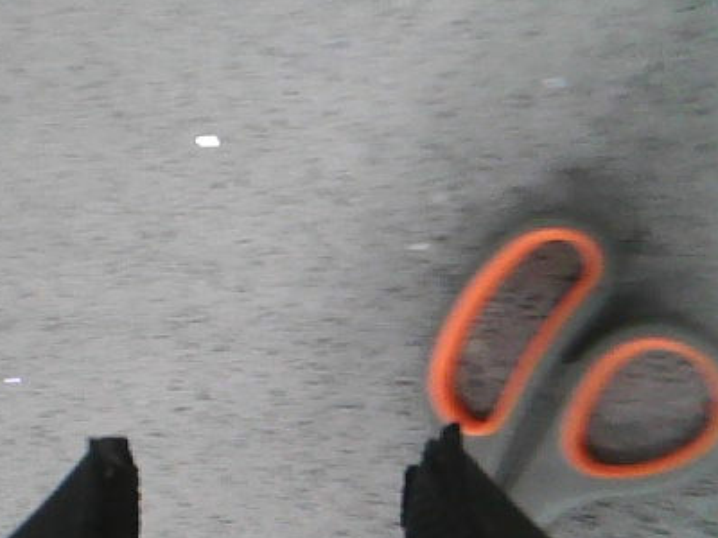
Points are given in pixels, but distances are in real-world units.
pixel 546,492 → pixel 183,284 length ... 0.140 metres
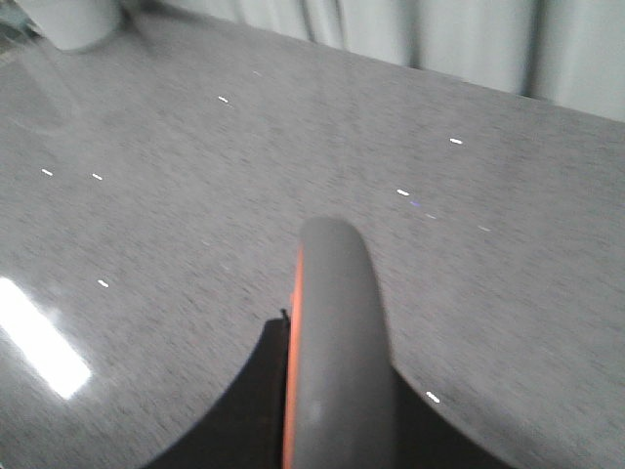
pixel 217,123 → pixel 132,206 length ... 0.166 metres
